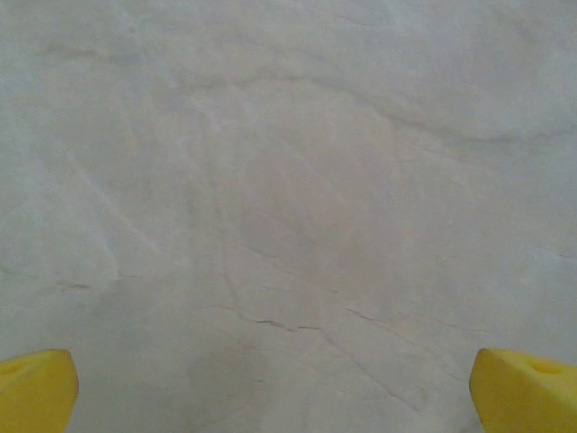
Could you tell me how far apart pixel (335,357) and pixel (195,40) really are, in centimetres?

15.0 centimetres

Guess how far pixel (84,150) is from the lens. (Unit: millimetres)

142 millimetres

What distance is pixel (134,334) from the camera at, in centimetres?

13.4 centimetres

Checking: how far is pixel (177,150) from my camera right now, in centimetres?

15.7 centimetres

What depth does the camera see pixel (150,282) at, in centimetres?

14.0 centimetres

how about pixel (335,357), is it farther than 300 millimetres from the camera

nope

